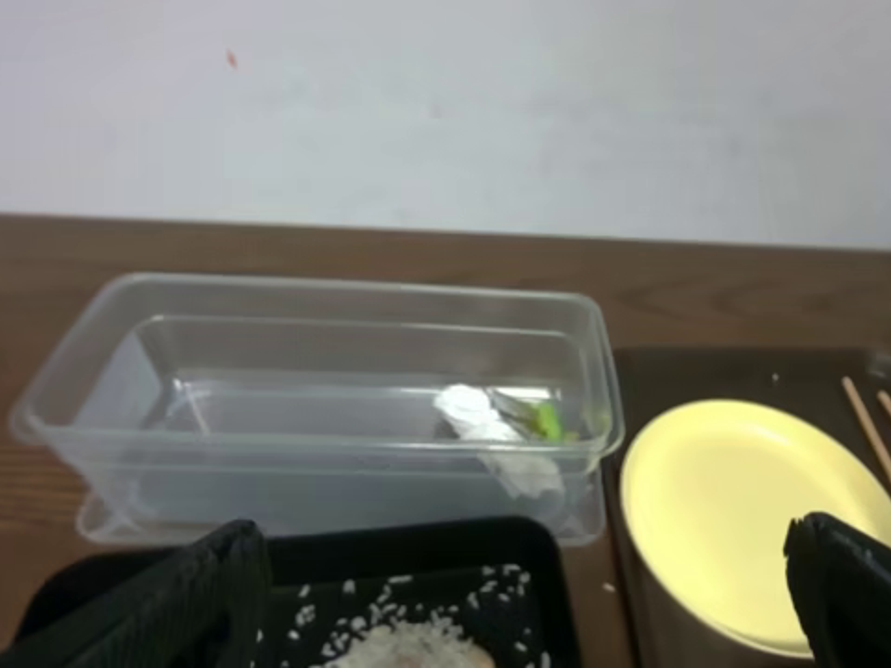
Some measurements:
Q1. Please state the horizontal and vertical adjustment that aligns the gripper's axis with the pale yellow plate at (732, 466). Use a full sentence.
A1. To center the pale yellow plate at (732, 466) on the tool axis, the gripper moves 14.8 centimetres to the right and 20.2 centimetres down.

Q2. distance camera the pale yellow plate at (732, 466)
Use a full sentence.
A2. In camera coordinates, the pale yellow plate has a depth of 43.0 centimetres.

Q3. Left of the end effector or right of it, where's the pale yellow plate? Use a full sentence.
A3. For alignment with the pale yellow plate, the direction of travel is right.

